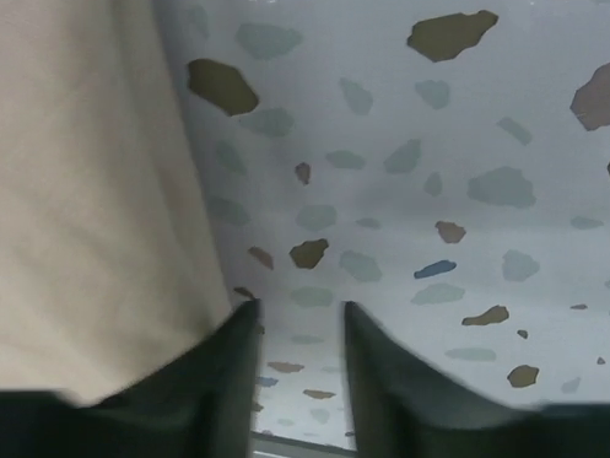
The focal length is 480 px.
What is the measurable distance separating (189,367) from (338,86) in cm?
8.1

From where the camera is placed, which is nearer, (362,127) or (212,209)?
(362,127)

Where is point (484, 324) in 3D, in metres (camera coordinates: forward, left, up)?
(0.189, -0.071, -0.038)

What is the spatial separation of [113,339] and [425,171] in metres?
0.097

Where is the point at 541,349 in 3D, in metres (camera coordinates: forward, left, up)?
(0.192, -0.096, -0.049)

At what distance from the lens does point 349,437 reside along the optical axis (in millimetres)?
306

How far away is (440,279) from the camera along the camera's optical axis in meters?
0.176

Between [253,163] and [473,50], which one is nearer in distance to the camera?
[473,50]

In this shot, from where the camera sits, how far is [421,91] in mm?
126

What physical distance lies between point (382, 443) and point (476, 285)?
0.385 feet

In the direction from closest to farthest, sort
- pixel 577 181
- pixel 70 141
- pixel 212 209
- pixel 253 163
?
pixel 70 141
pixel 577 181
pixel 253 163
pixel 212 209

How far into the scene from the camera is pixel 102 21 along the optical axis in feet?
0.326

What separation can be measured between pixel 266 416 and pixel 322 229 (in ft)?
0.615

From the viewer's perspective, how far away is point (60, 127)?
0.097m

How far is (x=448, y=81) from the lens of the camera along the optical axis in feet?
0.401

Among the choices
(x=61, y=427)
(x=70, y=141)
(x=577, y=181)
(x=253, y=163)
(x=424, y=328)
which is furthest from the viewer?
(x=424, y=328)

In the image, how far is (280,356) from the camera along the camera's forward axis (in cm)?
24.6

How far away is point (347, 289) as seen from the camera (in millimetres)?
192

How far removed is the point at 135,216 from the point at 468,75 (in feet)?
0.286

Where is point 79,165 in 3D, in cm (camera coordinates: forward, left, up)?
(10.0, 4.7, 1.3)

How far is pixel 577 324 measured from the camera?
17.7 centimetres

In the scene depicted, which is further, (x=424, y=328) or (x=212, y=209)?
(x=424, y=328)

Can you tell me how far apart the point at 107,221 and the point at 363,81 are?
7.2cm
